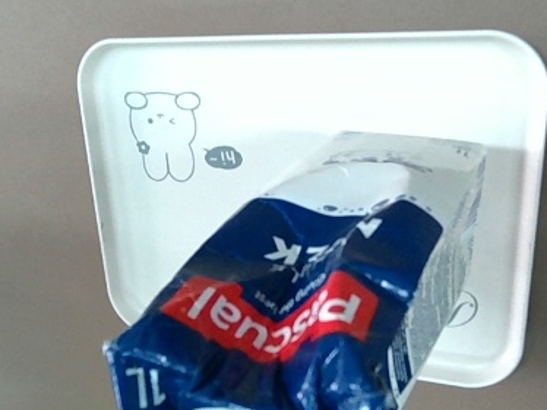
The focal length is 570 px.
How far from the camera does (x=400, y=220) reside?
0.14m

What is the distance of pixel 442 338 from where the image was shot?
0.35 metres

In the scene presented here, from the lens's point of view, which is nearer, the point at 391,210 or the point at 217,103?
the point at 391,210

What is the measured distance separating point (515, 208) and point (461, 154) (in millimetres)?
89

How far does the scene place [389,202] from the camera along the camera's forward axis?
0.15 metres

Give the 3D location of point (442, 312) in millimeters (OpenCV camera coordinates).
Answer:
(52, 33, 171)

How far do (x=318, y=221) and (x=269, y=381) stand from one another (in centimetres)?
5.3

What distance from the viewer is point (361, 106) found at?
338 millimetres

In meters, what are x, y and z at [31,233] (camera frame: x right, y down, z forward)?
(-0.197, 0.024, 0.479)

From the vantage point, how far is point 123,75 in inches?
15.74

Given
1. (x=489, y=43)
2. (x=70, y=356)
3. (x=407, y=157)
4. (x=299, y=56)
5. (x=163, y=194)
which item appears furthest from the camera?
(x=70, y=356)

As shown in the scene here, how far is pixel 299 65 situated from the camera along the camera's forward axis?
0.35 meters

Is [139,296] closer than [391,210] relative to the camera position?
No

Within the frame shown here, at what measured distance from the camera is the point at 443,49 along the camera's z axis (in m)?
0.31

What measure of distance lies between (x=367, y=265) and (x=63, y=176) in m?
0.37

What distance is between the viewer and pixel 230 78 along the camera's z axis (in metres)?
0.37

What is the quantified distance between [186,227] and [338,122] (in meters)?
0.14

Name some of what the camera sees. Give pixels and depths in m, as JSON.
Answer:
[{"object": "milk", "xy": [334, 303], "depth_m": 0.113}, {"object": "tray", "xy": [288, 100], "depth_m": 0.356}]
